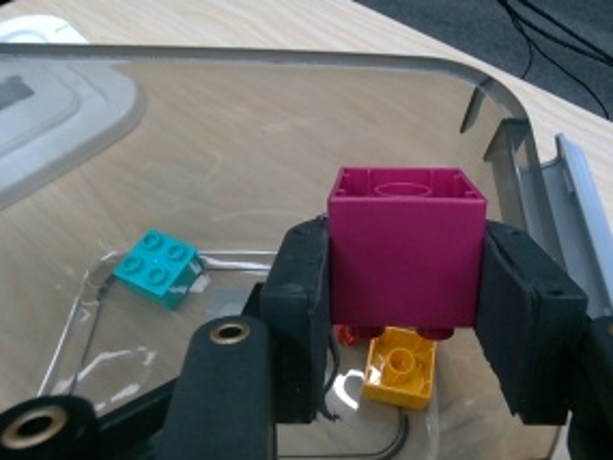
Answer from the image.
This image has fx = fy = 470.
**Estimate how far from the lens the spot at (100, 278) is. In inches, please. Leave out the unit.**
11.3

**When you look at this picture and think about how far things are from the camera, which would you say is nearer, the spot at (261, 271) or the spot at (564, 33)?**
spot at (261, 271)

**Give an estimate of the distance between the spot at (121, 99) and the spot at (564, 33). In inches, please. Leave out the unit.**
62.8

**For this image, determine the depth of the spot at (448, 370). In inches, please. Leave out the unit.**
9.0

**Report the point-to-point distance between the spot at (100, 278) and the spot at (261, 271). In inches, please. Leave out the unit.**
3.7

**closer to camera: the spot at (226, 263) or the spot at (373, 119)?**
spot at (373, 119)

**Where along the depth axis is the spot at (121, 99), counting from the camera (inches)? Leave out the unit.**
8.3

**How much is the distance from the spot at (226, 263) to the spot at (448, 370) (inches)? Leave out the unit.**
5.5

